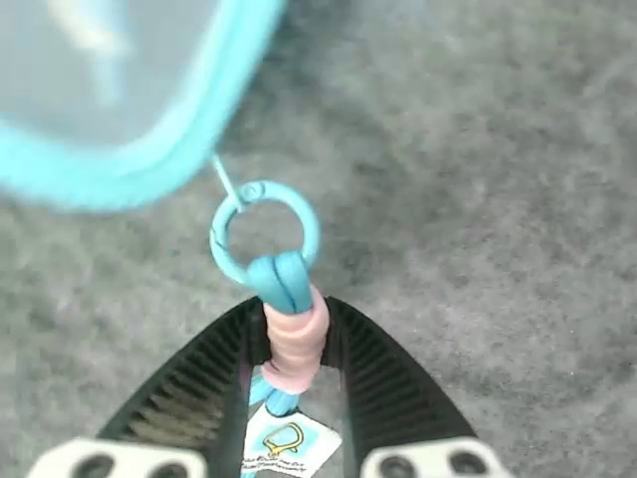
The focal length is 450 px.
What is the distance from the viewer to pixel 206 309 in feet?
0.513

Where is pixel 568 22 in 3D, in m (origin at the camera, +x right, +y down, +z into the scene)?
(0.070, -0.058, 0.125)

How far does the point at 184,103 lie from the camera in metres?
0.136

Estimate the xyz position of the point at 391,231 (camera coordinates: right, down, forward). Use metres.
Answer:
(0.025, -0.001, 0.146)

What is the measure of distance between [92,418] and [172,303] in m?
0.060

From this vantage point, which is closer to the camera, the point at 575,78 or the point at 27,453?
the point at 575,78

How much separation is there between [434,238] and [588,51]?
0.068 metres

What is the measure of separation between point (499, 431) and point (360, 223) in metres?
0.096

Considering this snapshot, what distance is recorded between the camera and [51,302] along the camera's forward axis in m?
0.157

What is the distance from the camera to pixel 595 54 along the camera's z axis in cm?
12.7

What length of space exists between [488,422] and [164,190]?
0.141 metres

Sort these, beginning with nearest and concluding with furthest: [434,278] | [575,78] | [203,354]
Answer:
[203,354]
[575,78]
[434,278]

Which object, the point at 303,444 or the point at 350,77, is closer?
the point at 350,77

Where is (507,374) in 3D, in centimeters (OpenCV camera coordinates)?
(6.9, 5.0, 16.1)

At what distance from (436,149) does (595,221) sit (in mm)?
56

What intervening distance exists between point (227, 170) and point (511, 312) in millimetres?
105

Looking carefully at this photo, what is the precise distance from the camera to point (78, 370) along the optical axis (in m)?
0.165

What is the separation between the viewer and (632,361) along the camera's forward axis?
0.157 metres

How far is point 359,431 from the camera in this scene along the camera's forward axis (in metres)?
0.084

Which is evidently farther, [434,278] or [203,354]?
[434,278]

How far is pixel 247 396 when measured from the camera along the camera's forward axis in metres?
0.101

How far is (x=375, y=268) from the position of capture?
15.0 cm

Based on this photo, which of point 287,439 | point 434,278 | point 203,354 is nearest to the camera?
point 203,354
